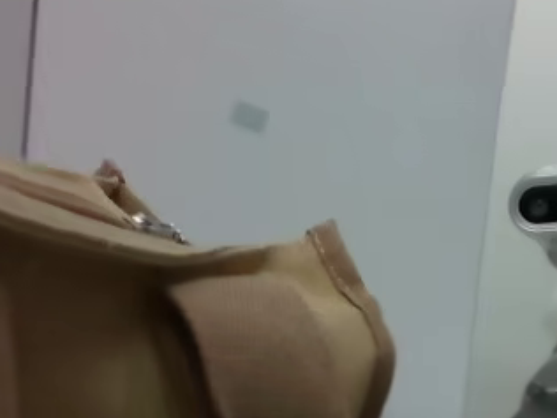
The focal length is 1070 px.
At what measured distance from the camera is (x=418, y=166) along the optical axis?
0.855 meters

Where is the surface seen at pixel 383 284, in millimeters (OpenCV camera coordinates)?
(85, 61, 864)

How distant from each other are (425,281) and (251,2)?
0.264 m

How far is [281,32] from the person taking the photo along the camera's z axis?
87.4 centimetres

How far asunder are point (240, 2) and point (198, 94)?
0.264ft

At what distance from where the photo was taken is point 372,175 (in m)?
0.863

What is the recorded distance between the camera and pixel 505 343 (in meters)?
2.109

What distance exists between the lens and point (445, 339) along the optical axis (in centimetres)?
85.7

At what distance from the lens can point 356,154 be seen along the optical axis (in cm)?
86.5

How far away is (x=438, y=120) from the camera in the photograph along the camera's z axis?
85.0 centimetres

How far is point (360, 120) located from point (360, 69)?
4.0 centimetres

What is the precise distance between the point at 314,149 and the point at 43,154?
0.758 ft

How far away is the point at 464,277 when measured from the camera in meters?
0.852

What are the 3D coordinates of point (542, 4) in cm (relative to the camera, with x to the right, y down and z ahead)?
(54.4, -42.1, 224.6)

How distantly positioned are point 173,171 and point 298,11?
0.543ft

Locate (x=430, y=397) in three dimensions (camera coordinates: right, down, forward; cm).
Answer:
(12.4, 15.3, 86.1)

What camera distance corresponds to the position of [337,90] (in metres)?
0.866
